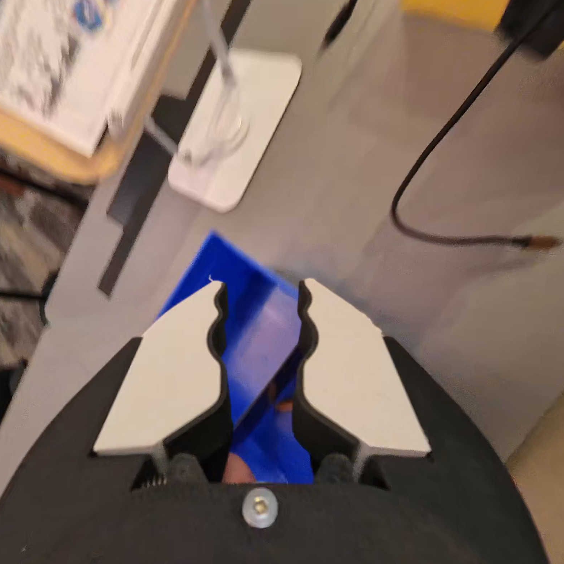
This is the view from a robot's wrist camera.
Camera distance of the small gold-tipped plug @ (538, 241), in millimeters? Leave out the unit.

275

How far do you reckon the small gold-tipped plug @ (538, 241) is from the spot at (337, 82), in millimeters? Leave out the unit.

295

Distance from camera: which is greater, the spot at (76, 60) or the spot at (19, 205)?

spot at (19, 205)

